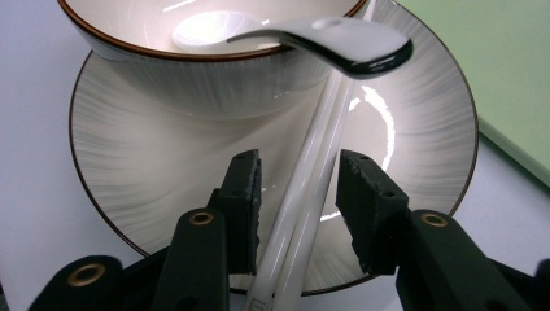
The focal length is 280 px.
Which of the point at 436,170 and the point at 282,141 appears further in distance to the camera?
the point at 282,141

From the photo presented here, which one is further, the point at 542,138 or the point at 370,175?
the point at 542,138

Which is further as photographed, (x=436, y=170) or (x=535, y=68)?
(x=535, y=68)

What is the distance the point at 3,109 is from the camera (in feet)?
0.503

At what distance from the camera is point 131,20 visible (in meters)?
0.128

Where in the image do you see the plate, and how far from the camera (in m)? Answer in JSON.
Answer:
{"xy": [131, 188], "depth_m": 0.116}

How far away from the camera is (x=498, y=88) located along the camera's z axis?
0.175 metres

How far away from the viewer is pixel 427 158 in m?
0.131

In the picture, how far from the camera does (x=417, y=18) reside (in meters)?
0.153

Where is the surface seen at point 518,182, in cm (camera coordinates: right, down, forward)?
(12.9, 1.4, 14.8)

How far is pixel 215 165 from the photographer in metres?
0.136

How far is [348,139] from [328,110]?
0.048 m

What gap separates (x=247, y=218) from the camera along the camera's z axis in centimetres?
7.1

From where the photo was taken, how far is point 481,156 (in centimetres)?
15.4

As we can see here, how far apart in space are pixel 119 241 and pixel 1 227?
0.175 feet

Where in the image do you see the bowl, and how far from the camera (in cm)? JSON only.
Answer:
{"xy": [214, 84], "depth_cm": 8.5}

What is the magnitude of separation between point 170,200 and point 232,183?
0.059m

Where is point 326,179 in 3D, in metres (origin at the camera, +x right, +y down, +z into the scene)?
(0.016, 0.008, 0.091)

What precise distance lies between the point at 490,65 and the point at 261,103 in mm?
176
